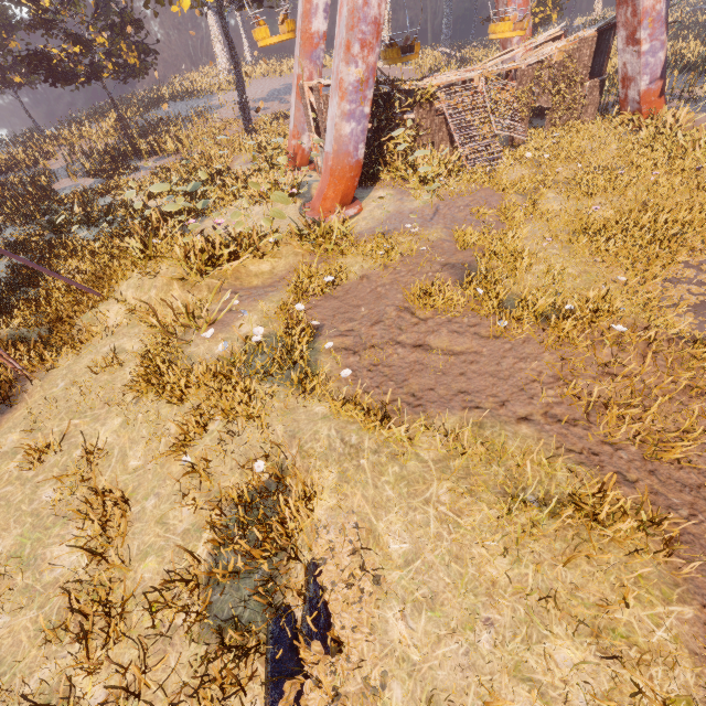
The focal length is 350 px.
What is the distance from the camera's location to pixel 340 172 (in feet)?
43.4

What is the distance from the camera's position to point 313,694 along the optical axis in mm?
3609

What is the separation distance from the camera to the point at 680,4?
170 feet

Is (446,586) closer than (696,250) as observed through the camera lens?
Yes

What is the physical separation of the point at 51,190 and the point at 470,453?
3082cm

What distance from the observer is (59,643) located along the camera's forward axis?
4.42 metres

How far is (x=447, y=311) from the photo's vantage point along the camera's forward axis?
7.93 metres

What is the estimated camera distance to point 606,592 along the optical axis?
3549mm

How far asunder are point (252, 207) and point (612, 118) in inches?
685

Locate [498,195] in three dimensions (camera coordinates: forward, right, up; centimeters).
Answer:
(1319, 542, 587)

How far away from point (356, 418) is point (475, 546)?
2.26 m

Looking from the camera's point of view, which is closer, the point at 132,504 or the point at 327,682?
the point at 327,682

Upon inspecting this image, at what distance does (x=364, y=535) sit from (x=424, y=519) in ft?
2.48

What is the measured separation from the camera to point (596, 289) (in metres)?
7.30

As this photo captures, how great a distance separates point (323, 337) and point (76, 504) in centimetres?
528

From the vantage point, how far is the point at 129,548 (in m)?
5.07

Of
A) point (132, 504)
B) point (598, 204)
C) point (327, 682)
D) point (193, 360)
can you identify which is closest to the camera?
point (327, 682)

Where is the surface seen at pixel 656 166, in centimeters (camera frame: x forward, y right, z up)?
(1253, 1079, 664)

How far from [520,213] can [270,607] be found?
12.6 m

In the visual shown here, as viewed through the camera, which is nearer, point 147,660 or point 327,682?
point 327,682

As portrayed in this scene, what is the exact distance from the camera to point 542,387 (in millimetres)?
6117

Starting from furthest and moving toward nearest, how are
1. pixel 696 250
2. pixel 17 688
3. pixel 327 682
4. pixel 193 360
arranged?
pixel 696 250 → pixel 193 360 → pixel 17 688 → pixel 327 682

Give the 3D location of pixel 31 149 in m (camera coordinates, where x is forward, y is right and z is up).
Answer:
(31.14, -28.37, 17.95)
